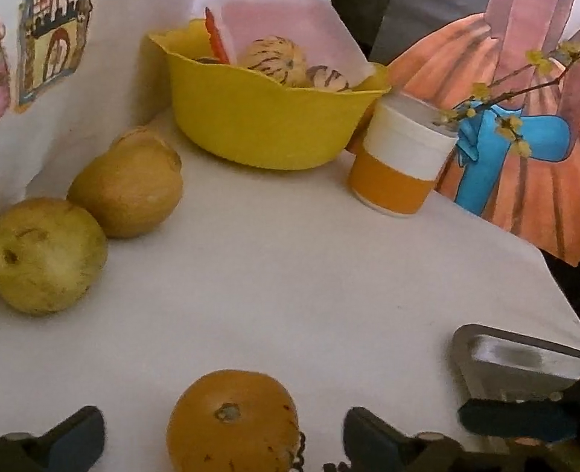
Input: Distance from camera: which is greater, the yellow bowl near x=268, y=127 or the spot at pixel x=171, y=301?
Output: yellow bowl near x=268, y=127
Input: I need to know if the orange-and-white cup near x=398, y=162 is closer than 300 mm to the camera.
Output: no
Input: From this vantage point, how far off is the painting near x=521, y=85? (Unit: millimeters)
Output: 674
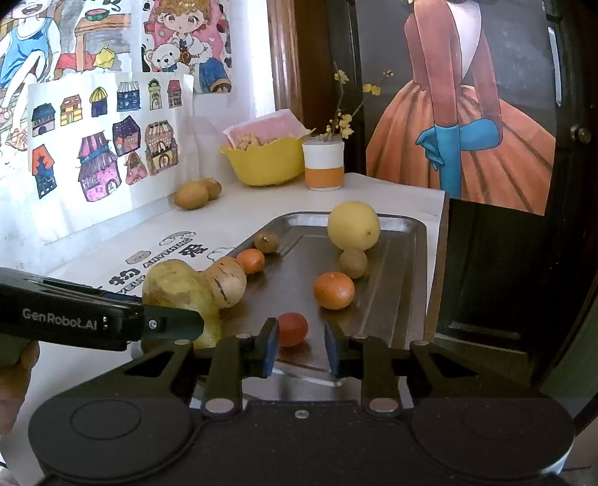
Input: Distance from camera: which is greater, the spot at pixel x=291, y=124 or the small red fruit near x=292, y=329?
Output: spot at pixel x=291, y=124
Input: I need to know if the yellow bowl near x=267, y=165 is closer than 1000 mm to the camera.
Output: yes
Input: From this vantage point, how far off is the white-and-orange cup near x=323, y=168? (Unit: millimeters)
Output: 515
